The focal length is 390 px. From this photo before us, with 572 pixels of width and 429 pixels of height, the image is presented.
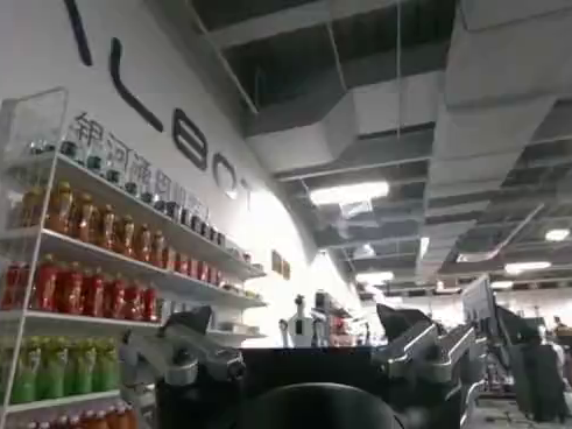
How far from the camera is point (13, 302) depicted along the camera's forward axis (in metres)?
0.590

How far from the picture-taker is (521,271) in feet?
8.780

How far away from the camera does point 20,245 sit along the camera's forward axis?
0.616 meters

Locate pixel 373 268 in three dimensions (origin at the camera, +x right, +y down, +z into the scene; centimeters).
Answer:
(63.8, 39.7, 283.2)

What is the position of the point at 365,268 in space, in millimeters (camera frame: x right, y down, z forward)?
(581, 399, 2845)

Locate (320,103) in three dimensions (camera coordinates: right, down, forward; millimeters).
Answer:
(151, -480, 1683)

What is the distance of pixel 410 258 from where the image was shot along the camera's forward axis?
2748 mm

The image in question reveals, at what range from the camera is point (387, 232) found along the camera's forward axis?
2698mm

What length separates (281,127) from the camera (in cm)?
172.0

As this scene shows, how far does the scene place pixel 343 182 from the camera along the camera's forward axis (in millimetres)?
2241

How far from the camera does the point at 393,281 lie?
2.758 metres

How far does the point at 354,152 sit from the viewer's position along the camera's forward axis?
2.034m
